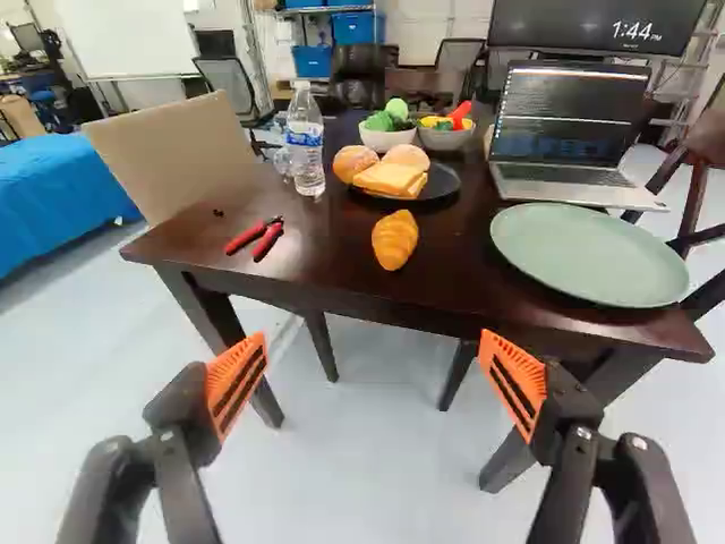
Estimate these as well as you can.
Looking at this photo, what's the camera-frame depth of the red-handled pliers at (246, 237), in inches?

16.5 inches

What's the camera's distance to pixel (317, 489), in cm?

73.2 centimeters

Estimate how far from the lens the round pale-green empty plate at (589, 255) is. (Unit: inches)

14.8 inches

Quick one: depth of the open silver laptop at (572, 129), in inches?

24.1 inches

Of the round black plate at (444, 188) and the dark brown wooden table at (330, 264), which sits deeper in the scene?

the round black plate

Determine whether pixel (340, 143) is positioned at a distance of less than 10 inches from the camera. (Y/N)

N

